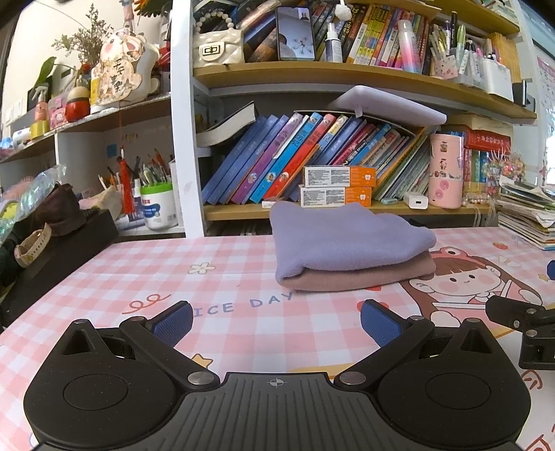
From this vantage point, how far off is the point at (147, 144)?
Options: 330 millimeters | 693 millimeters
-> 693 millimeters
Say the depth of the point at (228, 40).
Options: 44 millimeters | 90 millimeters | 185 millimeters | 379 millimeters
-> 379 millimeters
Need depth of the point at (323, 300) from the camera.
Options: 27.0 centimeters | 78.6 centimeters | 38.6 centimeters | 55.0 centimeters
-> 27.0 centimeters
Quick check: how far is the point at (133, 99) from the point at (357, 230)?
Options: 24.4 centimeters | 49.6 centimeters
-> 49.6 centimeters
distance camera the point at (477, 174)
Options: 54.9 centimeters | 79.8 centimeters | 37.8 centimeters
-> 54.9 centimeters
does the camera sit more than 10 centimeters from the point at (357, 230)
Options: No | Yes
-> Yes
